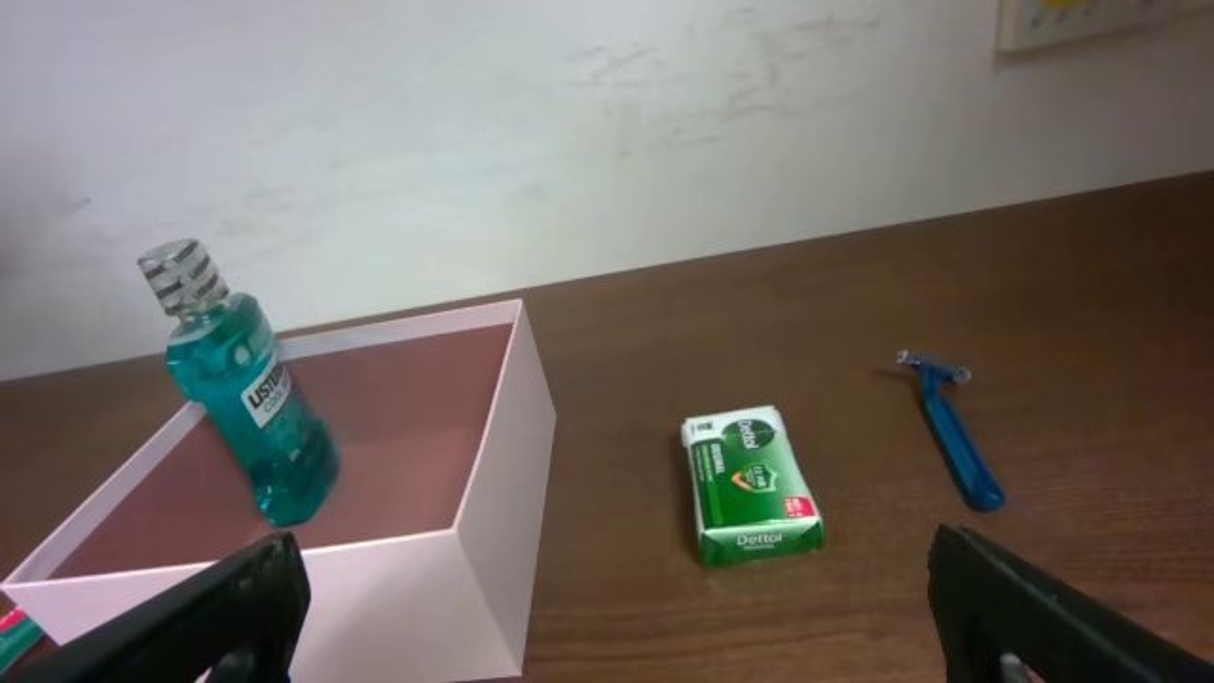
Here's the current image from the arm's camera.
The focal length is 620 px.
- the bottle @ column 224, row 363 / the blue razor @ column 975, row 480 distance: 39.1 cm.
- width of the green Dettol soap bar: 5.3 cm.
